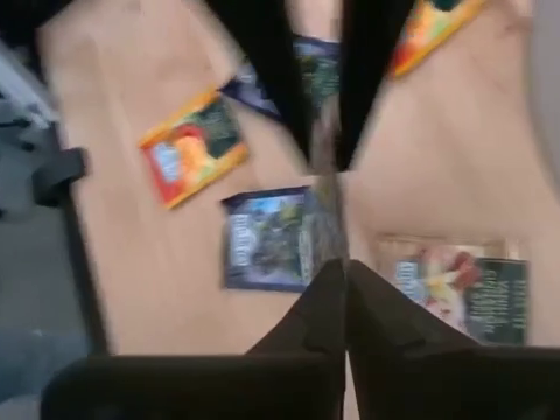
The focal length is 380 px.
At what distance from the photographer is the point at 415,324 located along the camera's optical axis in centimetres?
6.6

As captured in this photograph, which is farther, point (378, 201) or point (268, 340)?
point (378, 201)

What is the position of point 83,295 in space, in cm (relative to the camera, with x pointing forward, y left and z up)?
(29.4, 14.7, -6.5)

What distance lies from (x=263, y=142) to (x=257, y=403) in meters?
0.23

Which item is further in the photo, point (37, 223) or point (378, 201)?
point (37, 223)

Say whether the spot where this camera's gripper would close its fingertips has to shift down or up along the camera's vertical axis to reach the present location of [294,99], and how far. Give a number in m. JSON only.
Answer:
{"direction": "up", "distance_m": 0.044}

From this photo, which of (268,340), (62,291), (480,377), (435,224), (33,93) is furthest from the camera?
(62,291)

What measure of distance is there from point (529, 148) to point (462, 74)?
0.06 metres

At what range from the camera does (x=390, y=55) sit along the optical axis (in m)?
0.08

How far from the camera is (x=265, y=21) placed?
74 millimetres

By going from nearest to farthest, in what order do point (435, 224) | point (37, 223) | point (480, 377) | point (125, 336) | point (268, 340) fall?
point (480, 377) < point (268, 340) < point (435, 224) < point (125, 336) < point (37, 223)

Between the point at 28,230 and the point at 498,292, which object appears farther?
the point at 28,230

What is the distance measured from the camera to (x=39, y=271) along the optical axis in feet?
5.00

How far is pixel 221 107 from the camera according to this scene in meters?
0.28

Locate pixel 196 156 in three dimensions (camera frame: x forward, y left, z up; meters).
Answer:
(0.274, 0.058, 0.038)

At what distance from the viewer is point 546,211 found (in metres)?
0.18

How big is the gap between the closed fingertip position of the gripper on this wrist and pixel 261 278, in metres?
0.13

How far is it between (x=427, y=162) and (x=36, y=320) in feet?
5.46

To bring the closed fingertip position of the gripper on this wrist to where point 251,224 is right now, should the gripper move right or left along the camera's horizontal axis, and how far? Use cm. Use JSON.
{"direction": "left", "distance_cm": 3.6}

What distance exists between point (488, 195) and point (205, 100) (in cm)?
20.0

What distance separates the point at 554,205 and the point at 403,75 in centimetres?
11.2

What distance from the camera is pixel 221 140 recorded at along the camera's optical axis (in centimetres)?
26.9

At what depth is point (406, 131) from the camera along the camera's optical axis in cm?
21.9

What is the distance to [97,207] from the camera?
12.15 inches

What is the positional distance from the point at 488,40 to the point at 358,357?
0.21 m

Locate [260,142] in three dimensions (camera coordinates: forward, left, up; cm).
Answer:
(25.8, 1.2, 4.5)

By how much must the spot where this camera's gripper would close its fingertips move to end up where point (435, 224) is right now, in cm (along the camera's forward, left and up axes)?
(9.5, -6.7, 1.1)
